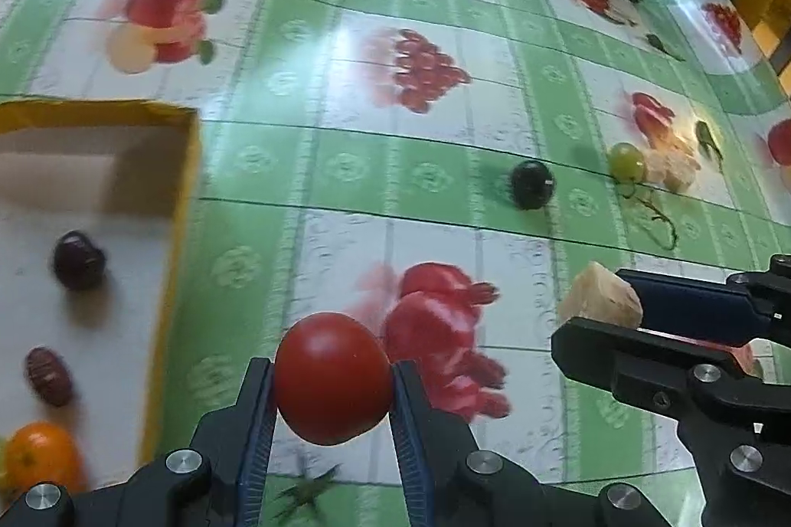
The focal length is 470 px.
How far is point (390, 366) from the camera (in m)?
0.12
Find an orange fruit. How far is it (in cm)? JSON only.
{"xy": [40, 452], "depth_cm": 15.4}
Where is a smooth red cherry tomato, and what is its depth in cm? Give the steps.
Pixel: (334, 372)
Opposite edges: (301, 320), (358, 434)
Size in the image = sqrt((358 - 301)**2 + (434 - 320)**2) = 127 px
Physical size ~ 3.1 cm
Distance from the camera = focal length * physical size / size in the image = 470 * 3.1 / 127 = 11.5 cm
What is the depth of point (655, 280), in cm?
12.5
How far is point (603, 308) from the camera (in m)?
0.12
